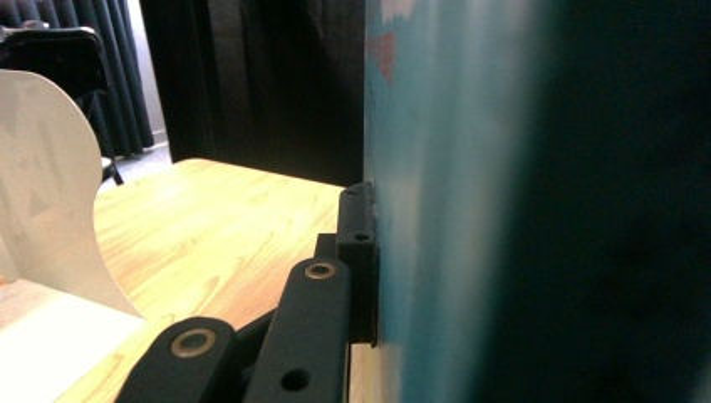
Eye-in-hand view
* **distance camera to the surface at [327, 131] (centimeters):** 133.9
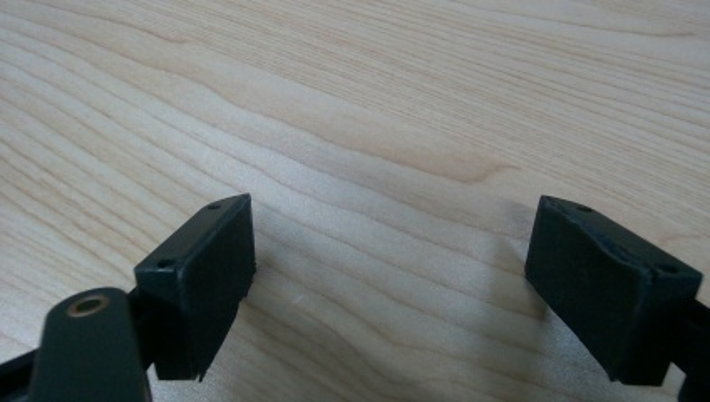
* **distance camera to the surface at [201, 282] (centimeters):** 6.8
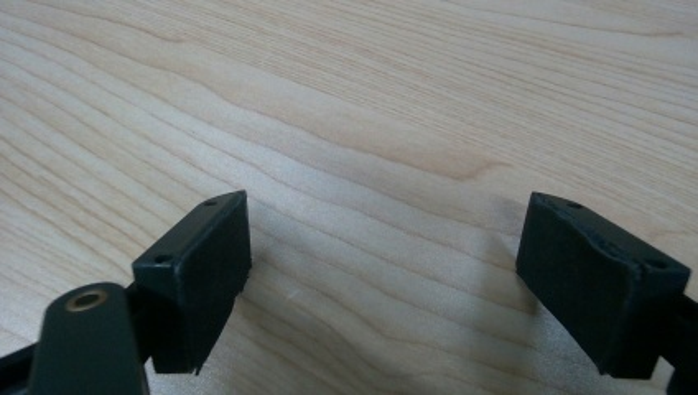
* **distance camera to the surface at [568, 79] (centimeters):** 13.7
